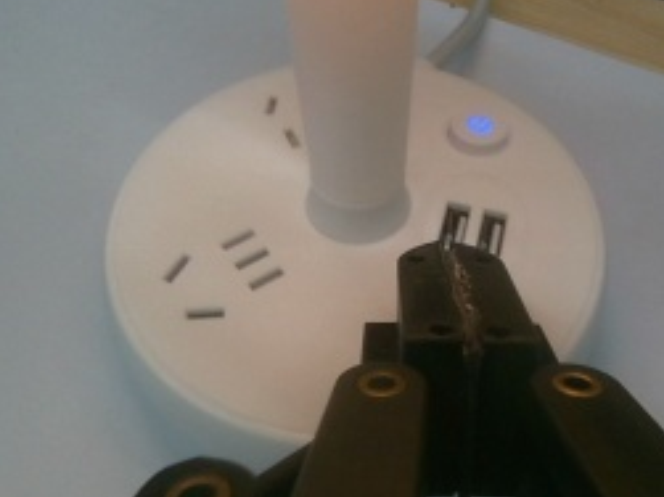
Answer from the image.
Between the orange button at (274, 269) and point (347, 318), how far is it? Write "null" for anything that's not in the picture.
null

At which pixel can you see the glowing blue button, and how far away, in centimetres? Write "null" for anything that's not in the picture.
(477, 122), 14.8cm

